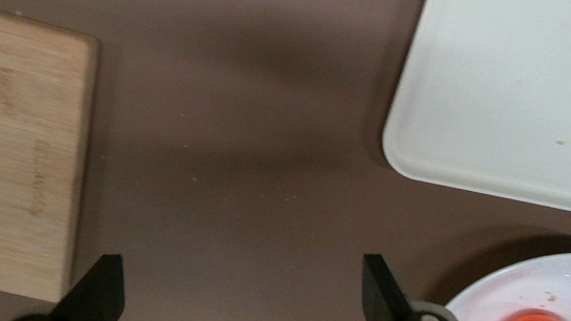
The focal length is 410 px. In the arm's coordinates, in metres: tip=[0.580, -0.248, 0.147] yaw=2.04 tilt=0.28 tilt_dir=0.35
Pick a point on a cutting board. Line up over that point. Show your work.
Cutting board: pixel (13, 78)
Where the gripper would land: (262, 119)
Offset right in the picture ≈ -0.176 m
Offset up in the picture ≈ 0.039 m
Picture right, in the arm's axes = (cos(yaw), sin(yaw)) = (cos(2.04), sin(2.04)) = (-0.452, 0.892)
Picture up, in the arm's axes = (-sin(yaw), cos(yaw)) = (-0.892, -0.452)
Move = offset right × picture right + offset up × picture up = -0.176 × (-0.452, 0.892) + 0.039 × (-0.892, -0.452) = (0.045, -0.175) m
New position = tip + move = (0.580, -0.248) + (0.045, -0.175) = (0.625, -0.423) m
Length of the move = √(0.045² + (-0.175)²) = 0.181 m
Lined up to begin with (within 0.02 m)? 0.181 ≥ 0.02, so no
